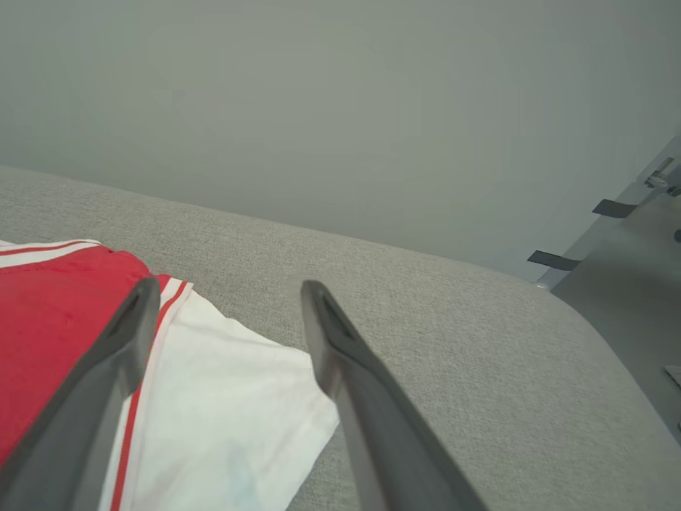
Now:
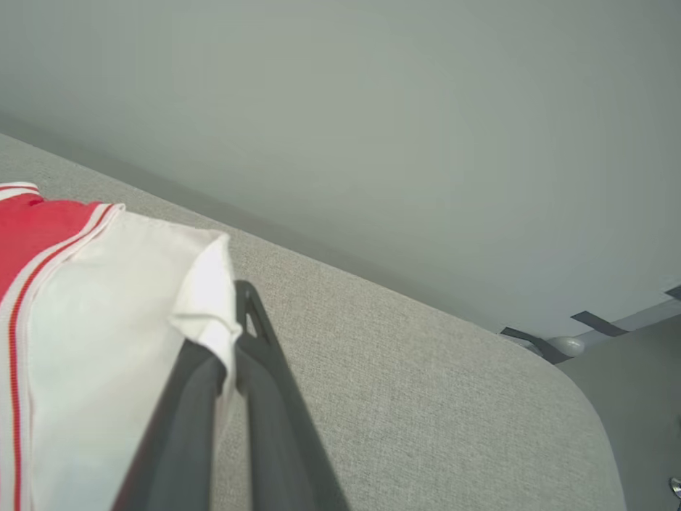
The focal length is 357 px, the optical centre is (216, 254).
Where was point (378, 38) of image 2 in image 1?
[304, 43]
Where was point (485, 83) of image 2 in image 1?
[392, 61]
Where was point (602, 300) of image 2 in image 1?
[546, 232]
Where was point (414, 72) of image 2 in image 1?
[337, 64]
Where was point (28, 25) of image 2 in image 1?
[10, 88]
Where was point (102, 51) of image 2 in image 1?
[78, 98]
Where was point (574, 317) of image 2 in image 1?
[530, 259]
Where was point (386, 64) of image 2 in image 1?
[315, 62]
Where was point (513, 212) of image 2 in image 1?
[447, 167]
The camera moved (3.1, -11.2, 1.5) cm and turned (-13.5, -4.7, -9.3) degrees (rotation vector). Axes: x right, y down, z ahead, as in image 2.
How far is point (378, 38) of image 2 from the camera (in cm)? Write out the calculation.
Same point in image 1: (304, 43)
Lens distortion: small
Corrected for the turn = (304, 43) rotated by (13.5, 4.7, 9.3) degrees = (405, -76)
Disparity in y = -76 − 38 = -114 px
Pixels from centre = -76 − 254 = -330 px
Depth = (focal length × move down − pixels from centre × move ahead) ÷ disparity = (357 × (-11.2) − (-330) × 1.5) ÷ (-114) = (-3998.4 − (-495)) ÷ (-114) = -3503.4 ÷ (-114) = 30.7 cm
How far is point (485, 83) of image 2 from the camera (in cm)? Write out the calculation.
Same point in image 1: (392, 61)
Lens distortion: too large to triangulate
Estimated depth ≈ 30.0 cm
